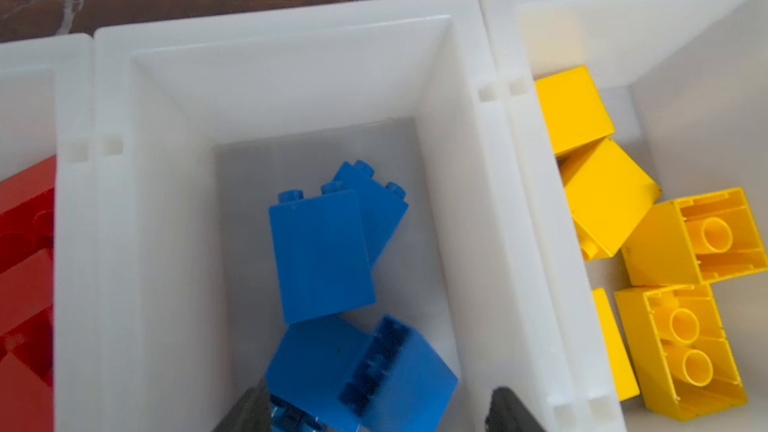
Q1. If the gripper and the small yellow lego at (671,317) were listed in the camera's left-to-right order, would the small yellow lego at (671,317) come first?
A1. No

Q2. If you scanned the image starting at its left edge, which would you reach last, the small yellow lego at (671,317) or the blue brick at (323,344)?
A2. The small yellow lego

